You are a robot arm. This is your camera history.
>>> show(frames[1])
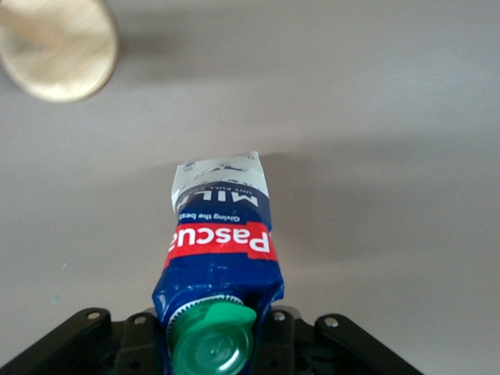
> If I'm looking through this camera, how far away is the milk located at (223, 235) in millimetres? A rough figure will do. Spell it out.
One hundred thirty millimetres
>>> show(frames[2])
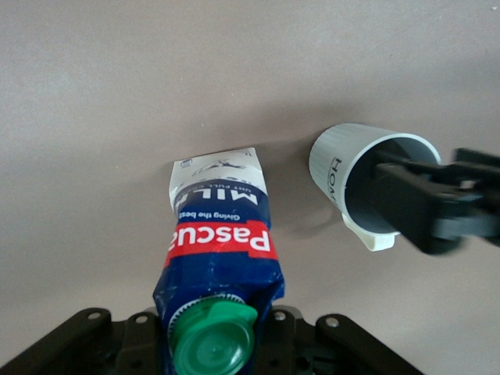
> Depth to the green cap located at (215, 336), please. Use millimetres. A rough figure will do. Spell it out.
One hundred three millimetres
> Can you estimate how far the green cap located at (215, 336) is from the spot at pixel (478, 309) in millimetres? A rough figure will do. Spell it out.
Four hundred sixty millimetres
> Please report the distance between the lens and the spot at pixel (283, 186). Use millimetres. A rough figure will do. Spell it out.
Three hundred twenty-two millimetres
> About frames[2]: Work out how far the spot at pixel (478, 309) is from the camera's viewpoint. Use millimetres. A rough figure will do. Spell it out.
Four hundred eleven millimetres
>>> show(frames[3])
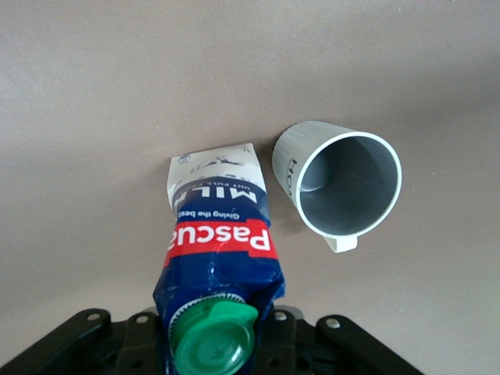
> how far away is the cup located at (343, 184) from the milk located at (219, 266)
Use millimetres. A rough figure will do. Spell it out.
Two hundred ten millimetres
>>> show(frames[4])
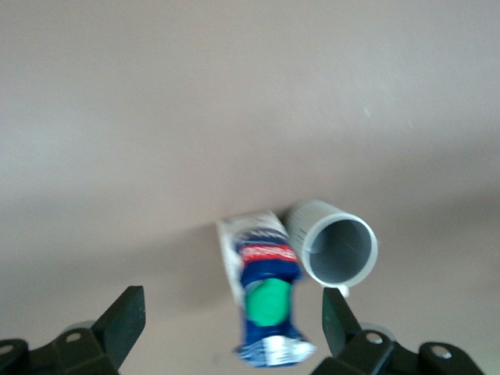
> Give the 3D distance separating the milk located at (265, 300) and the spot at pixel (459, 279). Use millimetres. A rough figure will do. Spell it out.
Four hundred eight millimetres
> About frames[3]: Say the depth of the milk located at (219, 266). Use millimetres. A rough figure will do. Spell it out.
One hundred thirteen millimetres
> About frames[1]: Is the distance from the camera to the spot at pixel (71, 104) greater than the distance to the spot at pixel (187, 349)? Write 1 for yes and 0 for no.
1
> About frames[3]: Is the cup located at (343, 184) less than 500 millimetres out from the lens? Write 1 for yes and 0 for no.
1
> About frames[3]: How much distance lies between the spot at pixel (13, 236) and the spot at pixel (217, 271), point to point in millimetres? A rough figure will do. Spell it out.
Two hundred eighty-three millimetres
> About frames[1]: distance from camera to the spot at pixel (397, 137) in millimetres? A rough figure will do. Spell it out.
Three hundred sixty-three millimetres
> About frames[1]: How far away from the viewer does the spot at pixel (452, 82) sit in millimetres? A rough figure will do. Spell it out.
Three hundred fifty-two millimetres
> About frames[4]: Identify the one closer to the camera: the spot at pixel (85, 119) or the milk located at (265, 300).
The milk located at (265, 300)
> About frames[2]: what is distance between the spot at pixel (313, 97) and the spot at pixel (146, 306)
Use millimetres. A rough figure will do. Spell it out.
Two hundred ninety-six millimetres
